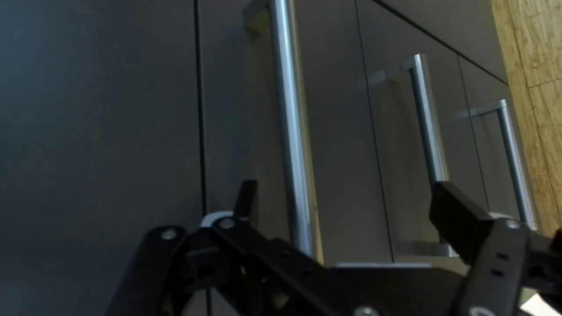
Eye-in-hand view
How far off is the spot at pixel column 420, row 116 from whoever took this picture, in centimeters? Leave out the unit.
28.3
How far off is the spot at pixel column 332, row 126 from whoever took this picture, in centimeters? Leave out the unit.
24.0
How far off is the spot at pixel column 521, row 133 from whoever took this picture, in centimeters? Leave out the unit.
68.4
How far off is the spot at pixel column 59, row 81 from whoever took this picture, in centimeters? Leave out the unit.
12.9
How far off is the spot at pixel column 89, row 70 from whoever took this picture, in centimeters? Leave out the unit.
13.7
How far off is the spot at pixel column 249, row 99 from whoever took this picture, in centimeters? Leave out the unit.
19.1
